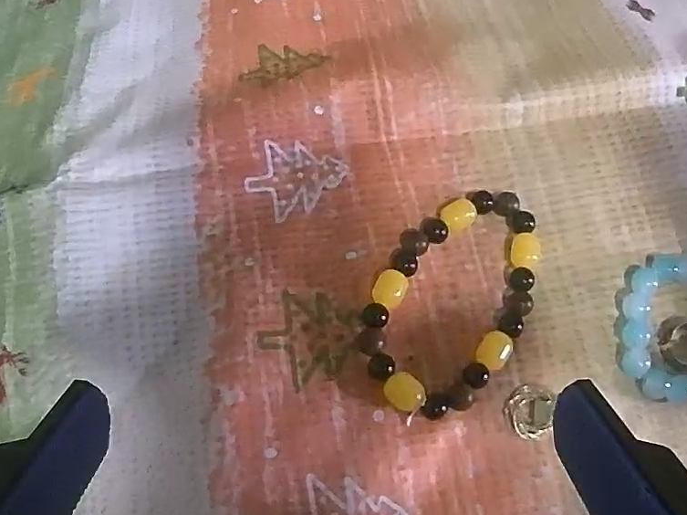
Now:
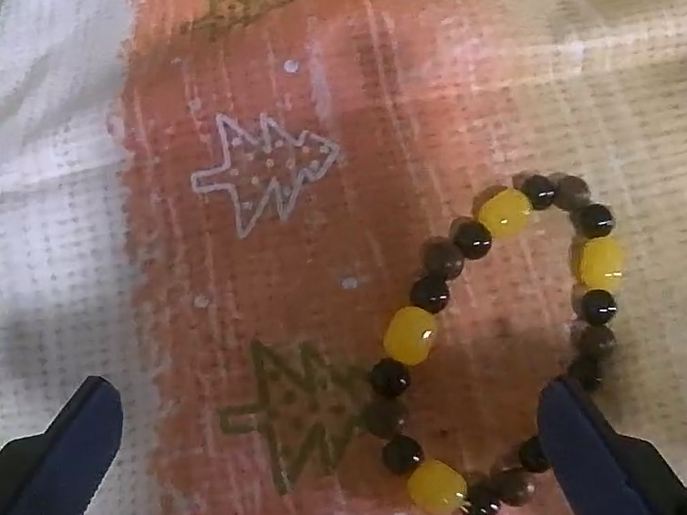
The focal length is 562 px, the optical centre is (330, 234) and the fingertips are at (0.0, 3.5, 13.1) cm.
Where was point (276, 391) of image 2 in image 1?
[297, 323]
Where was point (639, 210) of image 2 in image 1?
[556, 218]
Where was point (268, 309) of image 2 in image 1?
[295, 269]
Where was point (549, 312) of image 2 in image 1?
[487, 282]
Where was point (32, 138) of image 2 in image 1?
[127, 144]
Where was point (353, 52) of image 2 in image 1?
[362, 103]
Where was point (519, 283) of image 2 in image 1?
[466, 262]
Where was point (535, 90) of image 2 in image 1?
[486, 135]
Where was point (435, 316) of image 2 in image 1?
[408, 278]
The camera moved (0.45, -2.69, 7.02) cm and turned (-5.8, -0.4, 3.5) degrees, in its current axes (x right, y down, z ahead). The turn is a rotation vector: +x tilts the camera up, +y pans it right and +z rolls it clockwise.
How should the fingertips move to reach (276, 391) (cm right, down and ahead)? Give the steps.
Same point in image 1: (297, 323)
Lens distortion: small
Corrected for the turn = (297, 323) rotated by (5.8, 0.4, -3.5) degrees = (305, 267)
Parallax in y = 267 − 391 = -124 px
Pixels from centre = 267 − 234 = 33 px
Depth = (focal length × move down − pixels from centre × move ahead) ÷ parallax = (562 × (-2.69) − 33 × 7.02) ÷ (-124) = (-1511.78 − 231.66) ÷ (-124) = -1743.44 ÷ (-124) = 14.1 cm
Right of the camera = (x − centre x) × depth ÷ focal length = (276 − 330) × 14.1 ÷ 562 = -1.4 cm
Down from the camera = (y − centre y) × depth ÷ focal length = (391 − 234) × 14.1 ÷ 562 = 3.9 cm
From the fingertips = (right, down, depth) − fingertips = (-1.4, 3.9, 14.1) − (0.0, 3.5, 13.1) = (-1.4, 0.4, 1.0) cm
Would the fingertips close on that exact spot? maybe
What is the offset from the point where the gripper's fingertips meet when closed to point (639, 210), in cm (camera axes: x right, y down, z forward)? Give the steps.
Same point in image 1: (556, 218)
Lens distortion: too large to triangulate
Depth ≈ 14.0 cm
Right of the camera ≈ 8.6 cm
Down from the camera ≈ -0.7 cm
From the fingertips = (right, down, depth) − fingertips = (8.6, -0.7, 14.0) − (0.0, 3.5, 13.1) = (8.6, -4.2, 0.9) cm
Would the fingertips close on that exact spot? no
